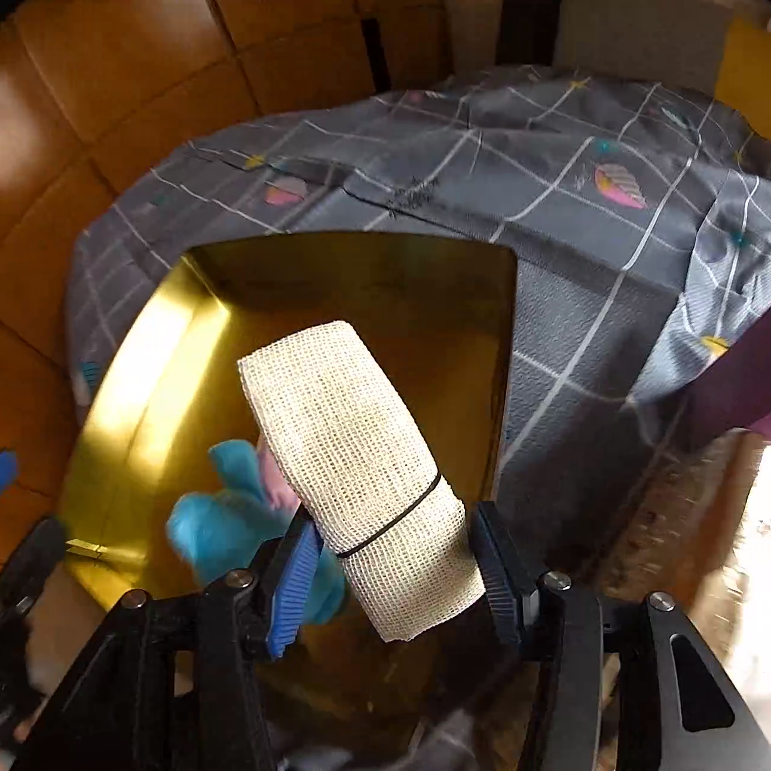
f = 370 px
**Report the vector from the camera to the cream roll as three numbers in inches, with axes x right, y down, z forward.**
-0.4, 0.6, 4.1

